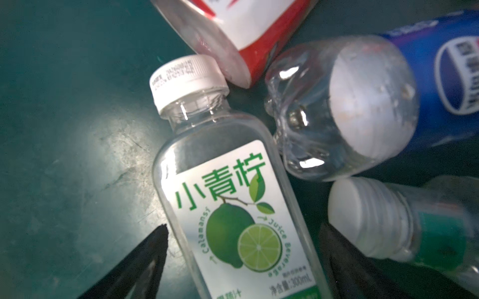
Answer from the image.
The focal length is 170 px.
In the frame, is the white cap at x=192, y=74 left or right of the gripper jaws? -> Left
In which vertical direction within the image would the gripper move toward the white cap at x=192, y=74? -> Up
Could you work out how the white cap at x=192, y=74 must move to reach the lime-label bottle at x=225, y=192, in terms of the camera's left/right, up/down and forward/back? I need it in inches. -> Right 0.6 in; down 2.1 in; forward 0.0 in
